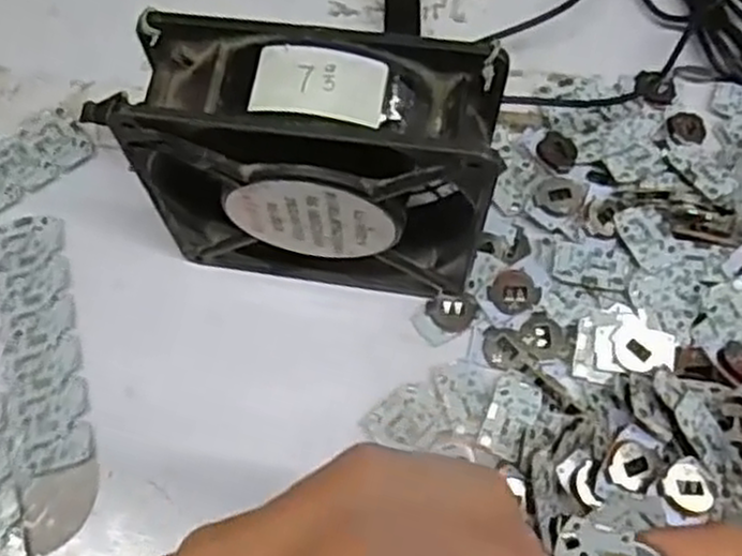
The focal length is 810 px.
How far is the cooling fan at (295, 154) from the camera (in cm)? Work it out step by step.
Endpoints: (81, 120), (501, 167)
Real span ~ 15.5 cm
Apparent span = sqrt((501 - 81)**2 + (167 - 120)**2) = 423 px
Depth = focal length * real span / apparent span = 810 * 15.5 / 423 = 29.7 cm
